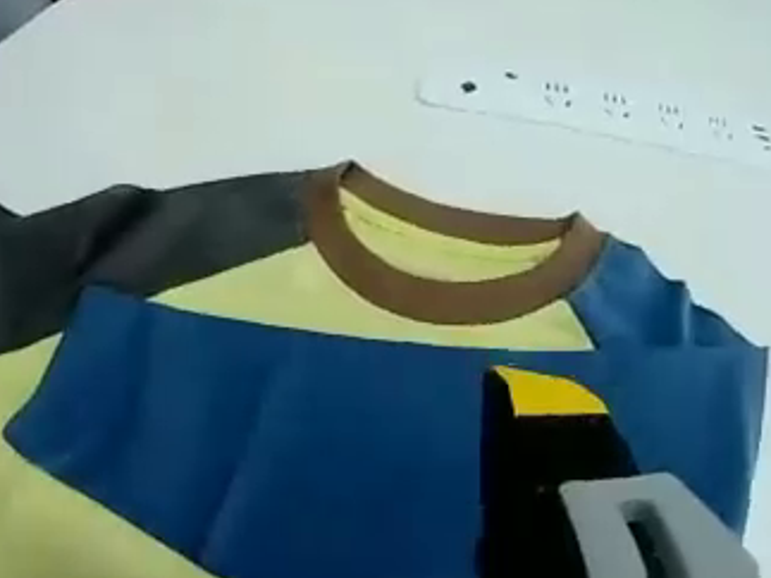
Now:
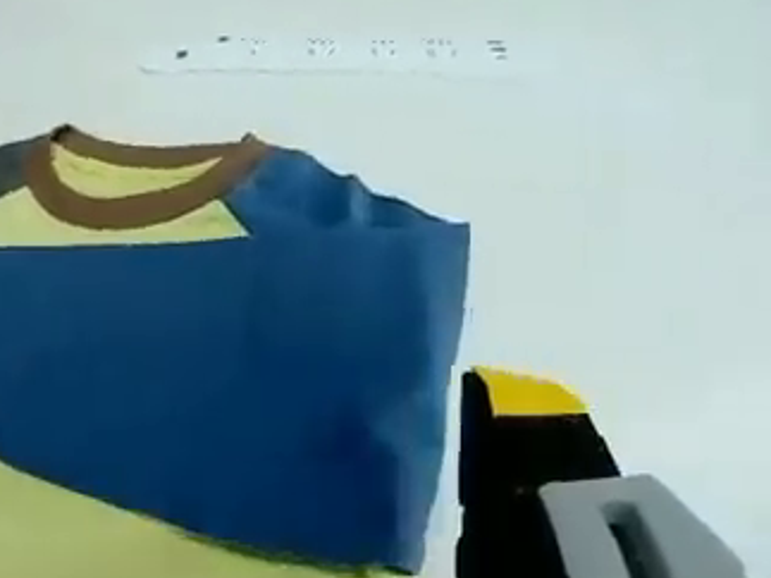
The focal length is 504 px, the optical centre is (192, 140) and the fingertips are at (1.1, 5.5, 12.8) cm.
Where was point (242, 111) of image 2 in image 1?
[552, 176]
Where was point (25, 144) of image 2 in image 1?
[293, 178]
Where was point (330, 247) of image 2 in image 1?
[669, 370]
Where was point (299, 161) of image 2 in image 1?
[634, 257]
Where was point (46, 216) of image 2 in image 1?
[346, 291]
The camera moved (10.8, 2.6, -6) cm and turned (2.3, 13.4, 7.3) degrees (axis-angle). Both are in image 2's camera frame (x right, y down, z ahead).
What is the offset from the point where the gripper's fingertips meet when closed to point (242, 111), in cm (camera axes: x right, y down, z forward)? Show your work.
Match in image 1: (552, 176)
Lens distortion: too large to triangulate
Depth by eye ≈ 30.7 cm
Right of the camera = (x - centre x) * depth / focal length = (242 - 192) * 30.7 / 504 = 3.0 cm
Down from the camera = (y - centre y) * depth / focal length = (111 - 140) * 30.7 / 504 = -1.8 cm
Offset = (right, down, depth) - fingertips = (3.0, -1.8, 30.7) - (1.1, 5.5, 12.8) = (1.9, -7.3, 17.9) cm
Between the fingers? no
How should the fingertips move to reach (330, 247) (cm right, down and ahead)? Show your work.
Match in image 1: (669, 370)
Lens distortion: too large to triangulate
Depth by eye ≈ 21.1 cm
Right of the camera ≈ 6.0 cm
Down from the camera ≈ 4.7 cm
Offset = (right, down, depth) - fingertips = (6.0, 4.7, 21.1) - (1.1, 5.5, 12.8) = (4.9, -0.8, 8.3) cm
Between the fingers? no
